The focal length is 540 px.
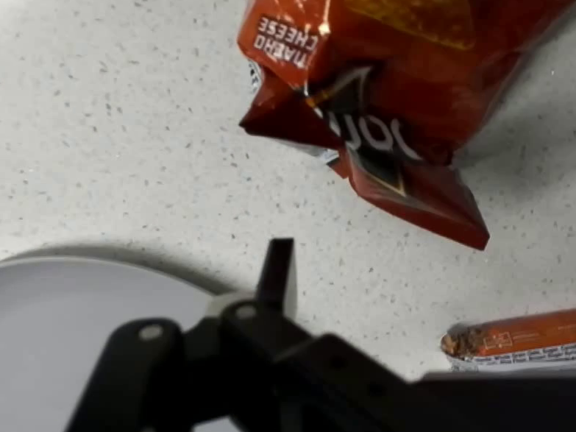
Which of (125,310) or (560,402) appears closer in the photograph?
(560,402)

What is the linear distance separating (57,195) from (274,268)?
0.625 ft

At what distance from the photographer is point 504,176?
0.819 ft

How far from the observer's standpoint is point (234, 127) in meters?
0.258

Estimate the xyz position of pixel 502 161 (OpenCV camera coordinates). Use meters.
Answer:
(0.102, -0.026, 0.246)

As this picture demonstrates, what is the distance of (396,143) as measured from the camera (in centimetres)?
19.7

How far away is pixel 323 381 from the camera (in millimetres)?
87

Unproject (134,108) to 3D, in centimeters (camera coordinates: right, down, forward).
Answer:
(-7.2, -5.1, 26.0)

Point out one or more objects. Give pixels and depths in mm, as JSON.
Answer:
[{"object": "bag", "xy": [407, 32], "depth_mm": 175}, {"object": "bar", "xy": [525, 335], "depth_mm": 270}]

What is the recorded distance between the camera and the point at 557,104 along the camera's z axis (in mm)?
231

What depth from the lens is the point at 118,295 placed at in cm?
30.6

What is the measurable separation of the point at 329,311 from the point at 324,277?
2.3 centimetres

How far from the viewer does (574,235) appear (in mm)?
259

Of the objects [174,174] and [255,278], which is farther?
[255,278]

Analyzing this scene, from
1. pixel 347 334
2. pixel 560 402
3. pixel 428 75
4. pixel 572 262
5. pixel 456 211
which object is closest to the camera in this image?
pixel 560 402

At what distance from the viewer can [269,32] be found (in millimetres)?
184

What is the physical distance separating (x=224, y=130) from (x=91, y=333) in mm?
150

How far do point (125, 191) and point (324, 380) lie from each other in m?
0.217
